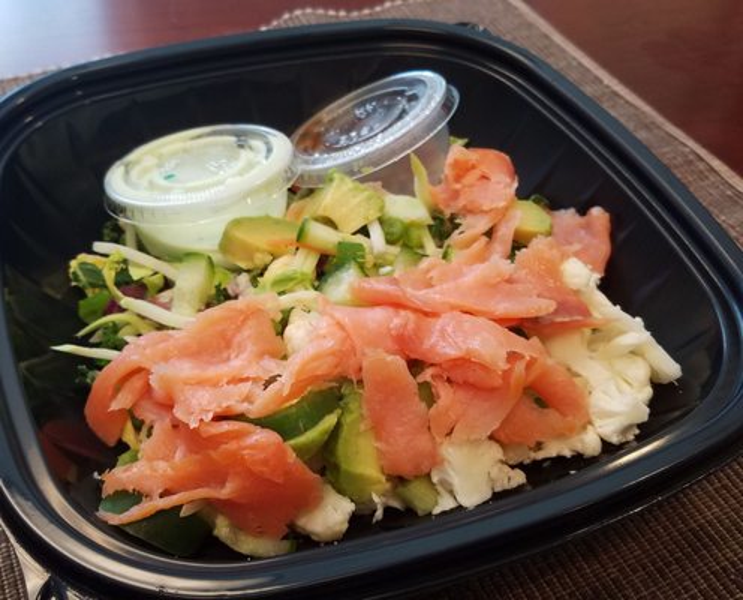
* **more remote of the small plastic sauce container @ (199, 185) and the smoked salmon slice @ (217, 476):** the small plastic sauce container
* **the small plastic sauce container @ (199, 185) max extent:** 0.073 metres
* **the clear condiment cup @ (379, 132) length:** 0.068 metres
